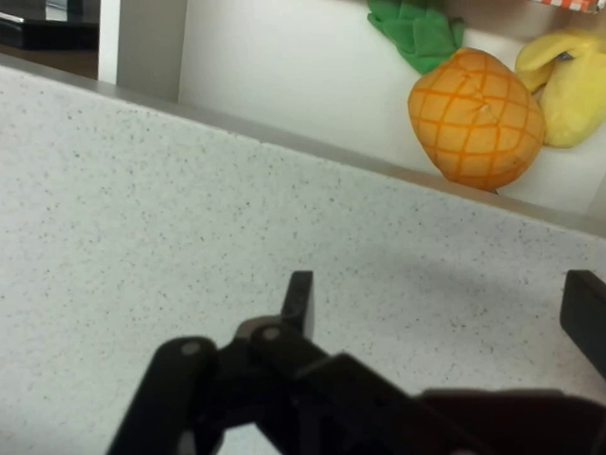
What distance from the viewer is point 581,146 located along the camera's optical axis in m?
0.347

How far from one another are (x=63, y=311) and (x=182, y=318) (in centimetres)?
8.5

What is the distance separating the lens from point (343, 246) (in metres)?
0.257

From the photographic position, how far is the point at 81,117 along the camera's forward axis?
0.265m

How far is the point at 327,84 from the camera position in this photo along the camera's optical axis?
1.260ft

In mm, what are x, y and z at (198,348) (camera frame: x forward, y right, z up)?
(111, -24, -28)

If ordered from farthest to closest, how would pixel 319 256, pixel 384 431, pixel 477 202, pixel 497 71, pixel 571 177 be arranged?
pixel 571 177, pixel 497 71, pixel 319 256, pixel 477 202, pixel 384 431

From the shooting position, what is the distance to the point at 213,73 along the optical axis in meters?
0.404

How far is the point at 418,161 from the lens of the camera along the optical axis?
388 mm

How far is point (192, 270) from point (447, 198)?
15.6 centimetres

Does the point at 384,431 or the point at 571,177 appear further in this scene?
the point at 571,177

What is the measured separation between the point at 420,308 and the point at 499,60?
0.187m

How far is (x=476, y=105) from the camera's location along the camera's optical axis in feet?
0.954

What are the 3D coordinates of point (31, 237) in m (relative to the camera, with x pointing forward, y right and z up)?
(0.305, -0.168, -0.007)

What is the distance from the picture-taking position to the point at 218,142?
0.252 m

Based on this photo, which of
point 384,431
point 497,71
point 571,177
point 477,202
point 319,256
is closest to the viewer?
point 384,431

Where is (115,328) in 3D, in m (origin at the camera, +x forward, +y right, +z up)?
(0.317, -0.122, -0.066)

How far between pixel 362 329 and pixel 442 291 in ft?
0.174

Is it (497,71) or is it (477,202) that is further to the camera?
(497,71)

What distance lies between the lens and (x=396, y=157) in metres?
0.391

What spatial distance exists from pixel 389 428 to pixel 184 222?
0.219 meters

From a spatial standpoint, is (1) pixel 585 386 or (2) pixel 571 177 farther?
(2) pixel 571 177

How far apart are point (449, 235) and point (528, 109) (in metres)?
0.122
